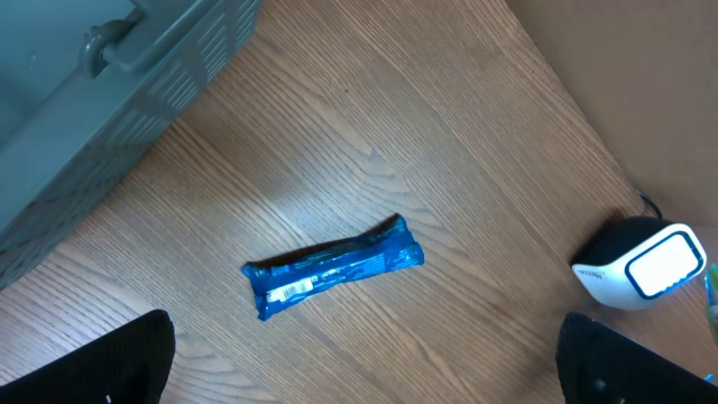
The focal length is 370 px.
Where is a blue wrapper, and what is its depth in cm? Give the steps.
Position in the image: (383, 251)
Endpoints: (254, 292), (411, 236)
Size in pixels = √((411 − 254)² + (292 − 236)²) = 167 px
Physical size ≈ 18.1 cm
Depth = focal length × physical size ÷ size in pixels = 370 × 18.1 ÷ 167 = 40.1 cm
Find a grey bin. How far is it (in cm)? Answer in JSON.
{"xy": [93, 101], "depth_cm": 16.1}
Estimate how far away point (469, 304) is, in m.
0.478
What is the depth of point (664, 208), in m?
0.525
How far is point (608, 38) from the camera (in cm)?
40.3
